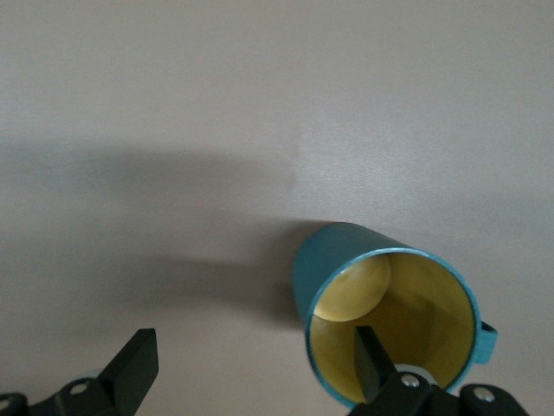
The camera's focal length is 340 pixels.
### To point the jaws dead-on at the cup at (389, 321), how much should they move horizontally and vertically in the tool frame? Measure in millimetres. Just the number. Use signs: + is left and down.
-85, 21

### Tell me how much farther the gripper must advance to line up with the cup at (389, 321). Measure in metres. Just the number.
0.054

